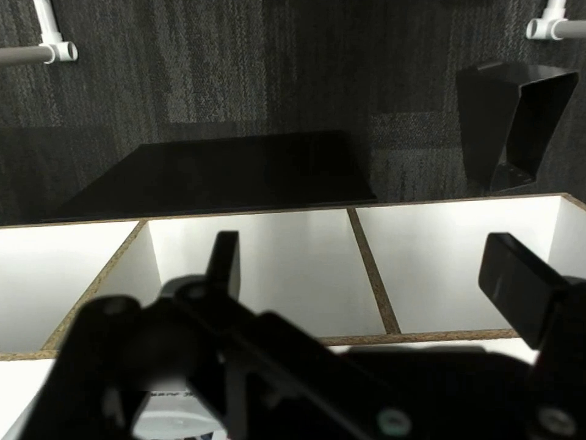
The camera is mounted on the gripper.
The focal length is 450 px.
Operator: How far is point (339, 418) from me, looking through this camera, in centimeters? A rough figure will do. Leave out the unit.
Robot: 7
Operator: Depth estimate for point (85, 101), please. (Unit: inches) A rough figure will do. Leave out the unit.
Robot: 40
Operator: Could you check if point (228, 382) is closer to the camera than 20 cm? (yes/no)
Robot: yes
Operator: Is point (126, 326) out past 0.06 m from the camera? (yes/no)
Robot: yes
